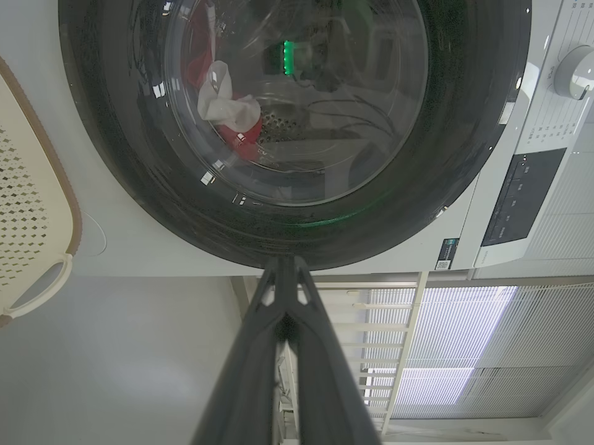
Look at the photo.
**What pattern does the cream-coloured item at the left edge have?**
It is covered in rows of small holes.

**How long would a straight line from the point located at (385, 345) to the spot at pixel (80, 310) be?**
1.79 m

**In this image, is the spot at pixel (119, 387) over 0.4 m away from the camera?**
yes

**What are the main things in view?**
A washing machine, clothes, a perforated basket, a gripper and a white rack

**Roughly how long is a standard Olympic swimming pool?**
An Olympic swimming pool is 50 metres long.

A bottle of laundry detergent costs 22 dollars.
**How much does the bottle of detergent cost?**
22 dollars

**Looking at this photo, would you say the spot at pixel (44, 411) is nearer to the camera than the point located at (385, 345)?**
yes

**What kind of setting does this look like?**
It looks like an indoor laundry area with pale walls and window blinds.

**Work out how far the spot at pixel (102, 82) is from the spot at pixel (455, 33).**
0.36 m

